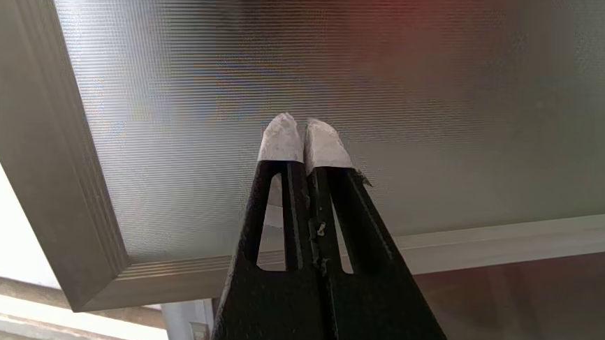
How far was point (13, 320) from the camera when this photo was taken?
1.107 m

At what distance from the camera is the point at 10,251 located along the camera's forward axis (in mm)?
964

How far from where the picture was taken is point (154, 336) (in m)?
1.056

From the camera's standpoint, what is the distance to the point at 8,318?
1108mm

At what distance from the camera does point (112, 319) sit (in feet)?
3.383

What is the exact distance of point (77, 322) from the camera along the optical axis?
105.9 cm
